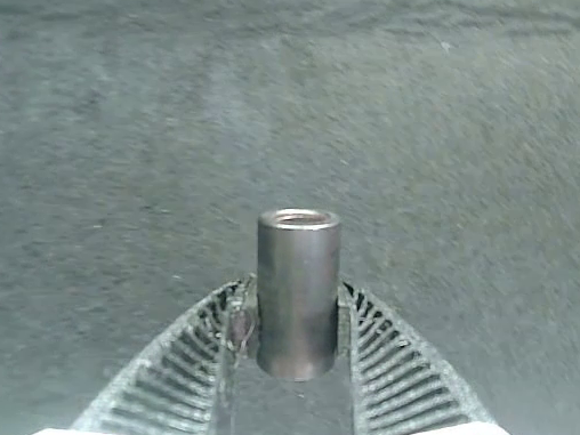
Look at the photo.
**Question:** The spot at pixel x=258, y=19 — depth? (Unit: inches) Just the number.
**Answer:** 7.2

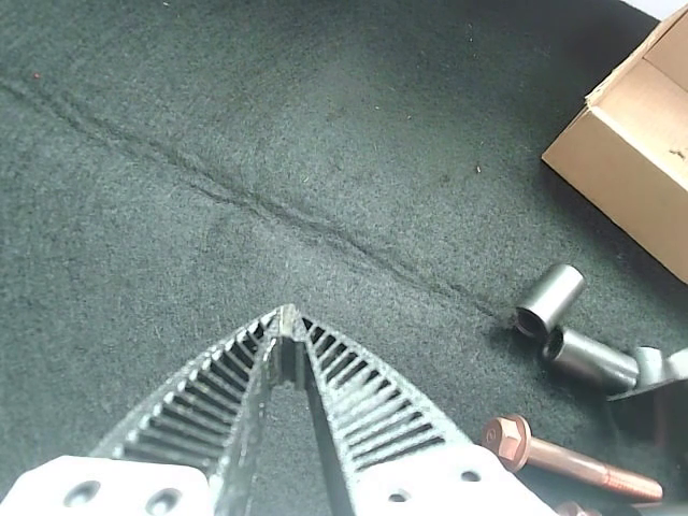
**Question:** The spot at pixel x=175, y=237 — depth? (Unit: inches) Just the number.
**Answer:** 10.9

